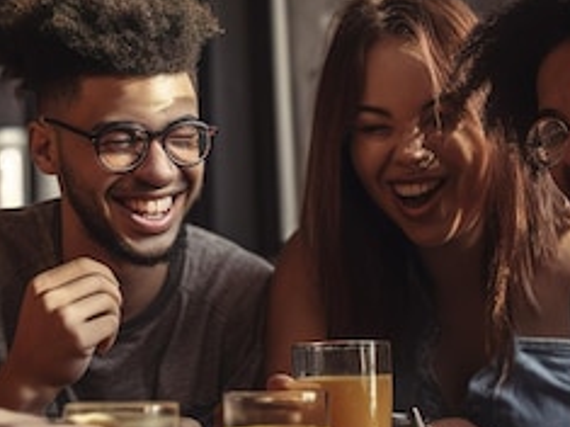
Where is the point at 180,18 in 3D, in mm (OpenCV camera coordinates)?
(-188, -351, 2168)

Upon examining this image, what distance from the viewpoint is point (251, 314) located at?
225cm

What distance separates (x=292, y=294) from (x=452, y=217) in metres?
0.31

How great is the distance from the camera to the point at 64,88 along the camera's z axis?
2152 millimetres

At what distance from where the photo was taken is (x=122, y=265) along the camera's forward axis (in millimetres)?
2173

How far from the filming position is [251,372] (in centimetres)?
216

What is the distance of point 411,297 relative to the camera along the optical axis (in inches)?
87.9

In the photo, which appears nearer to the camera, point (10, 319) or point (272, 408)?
point (272, 408)

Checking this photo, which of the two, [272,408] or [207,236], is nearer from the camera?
[272,408]

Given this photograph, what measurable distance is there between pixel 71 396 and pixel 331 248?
1.72 feet

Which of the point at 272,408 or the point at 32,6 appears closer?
the point at 272,408

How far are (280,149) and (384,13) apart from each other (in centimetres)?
140

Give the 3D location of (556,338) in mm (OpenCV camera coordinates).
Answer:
(457, 210, 2064)

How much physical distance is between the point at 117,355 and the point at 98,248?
0.20 m

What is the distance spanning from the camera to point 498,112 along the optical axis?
6.10 feet

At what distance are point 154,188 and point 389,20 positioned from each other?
506 mm

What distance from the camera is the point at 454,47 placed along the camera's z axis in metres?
2.13

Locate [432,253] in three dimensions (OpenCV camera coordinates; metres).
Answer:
(0.27, 0.07, 2.23)

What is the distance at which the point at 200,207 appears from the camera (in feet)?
11.7

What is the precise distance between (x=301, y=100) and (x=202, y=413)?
5.15 ft

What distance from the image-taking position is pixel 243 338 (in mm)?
2222
